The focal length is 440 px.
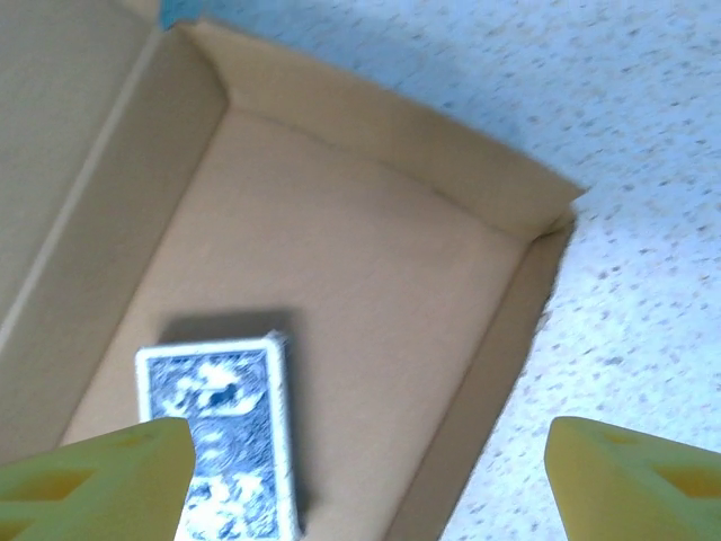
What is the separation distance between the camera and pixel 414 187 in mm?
207

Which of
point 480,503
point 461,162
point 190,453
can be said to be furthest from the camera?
point 480,503

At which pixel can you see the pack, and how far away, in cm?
(220, 434), 18.8 cm

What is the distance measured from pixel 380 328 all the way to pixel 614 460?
139mm

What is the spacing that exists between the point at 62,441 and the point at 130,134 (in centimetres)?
15.4

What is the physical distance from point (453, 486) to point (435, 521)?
0.014 metres

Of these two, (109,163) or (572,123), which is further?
(572,123)

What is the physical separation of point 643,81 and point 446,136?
114 mm

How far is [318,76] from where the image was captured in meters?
0.163

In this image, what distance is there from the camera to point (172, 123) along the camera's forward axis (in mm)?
192

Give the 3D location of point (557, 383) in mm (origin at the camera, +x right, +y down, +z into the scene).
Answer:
(88, 49, 197)

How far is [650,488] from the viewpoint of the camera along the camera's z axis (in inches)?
2.44

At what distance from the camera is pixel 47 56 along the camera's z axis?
0.150m

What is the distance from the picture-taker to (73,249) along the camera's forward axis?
176 millimetres

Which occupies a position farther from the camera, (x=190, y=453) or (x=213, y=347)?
(x=213, y=347)

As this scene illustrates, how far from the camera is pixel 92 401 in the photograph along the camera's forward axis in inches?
8.49

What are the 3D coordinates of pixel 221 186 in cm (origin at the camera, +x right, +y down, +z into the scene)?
(-6.9, -4.3, 21.6)

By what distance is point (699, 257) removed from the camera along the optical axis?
19.5cm
